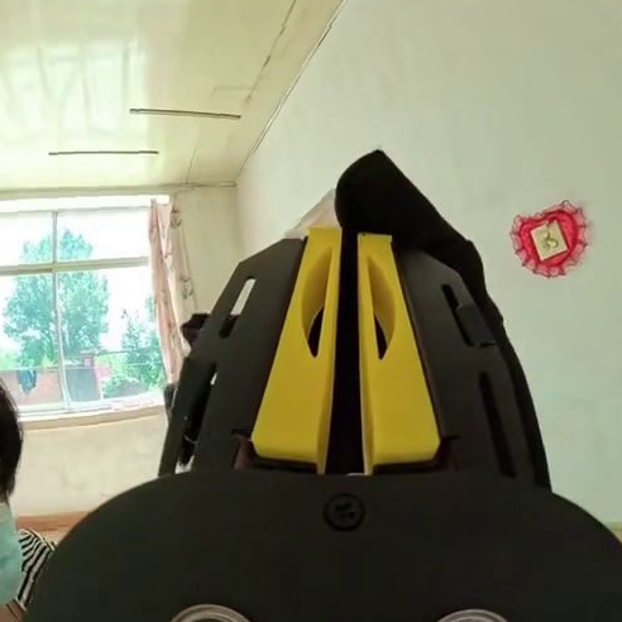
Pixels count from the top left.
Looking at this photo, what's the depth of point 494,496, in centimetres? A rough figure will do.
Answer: 5 centimetres
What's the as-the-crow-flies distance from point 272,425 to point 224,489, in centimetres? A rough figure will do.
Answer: 2 centimetres
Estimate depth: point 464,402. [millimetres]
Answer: 68 millimetres
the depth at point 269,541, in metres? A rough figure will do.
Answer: 0.05 metres
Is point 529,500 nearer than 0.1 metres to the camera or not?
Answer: yes
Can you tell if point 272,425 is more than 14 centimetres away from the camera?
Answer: no
